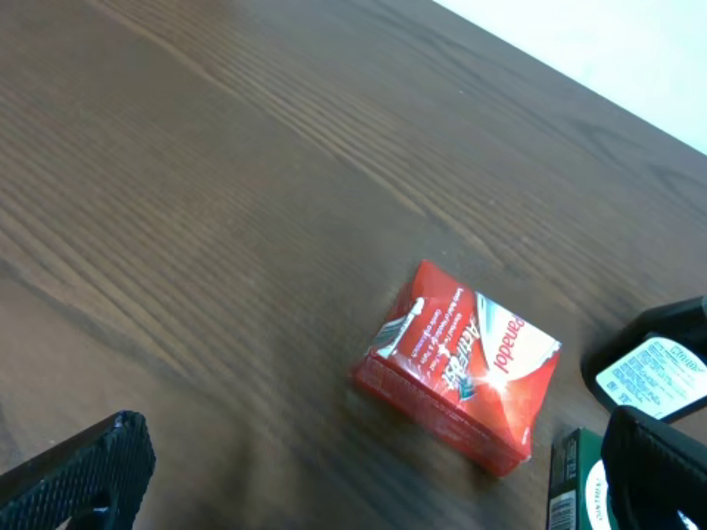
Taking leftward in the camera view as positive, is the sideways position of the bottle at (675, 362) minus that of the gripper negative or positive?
Negative.
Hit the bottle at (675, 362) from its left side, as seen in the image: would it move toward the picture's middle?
No.
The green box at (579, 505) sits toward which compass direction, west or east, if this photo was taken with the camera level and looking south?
West.
